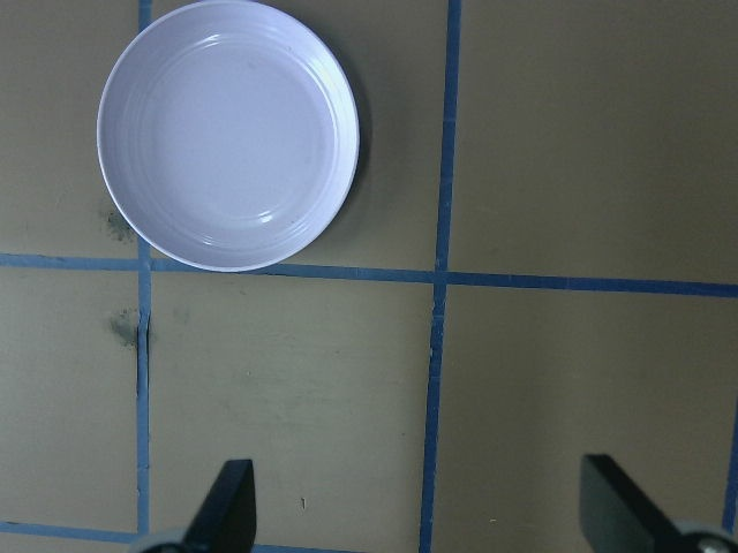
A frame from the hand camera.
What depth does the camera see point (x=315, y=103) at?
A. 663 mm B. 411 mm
B

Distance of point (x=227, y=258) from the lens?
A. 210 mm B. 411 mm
B

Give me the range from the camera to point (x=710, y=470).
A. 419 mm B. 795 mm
A

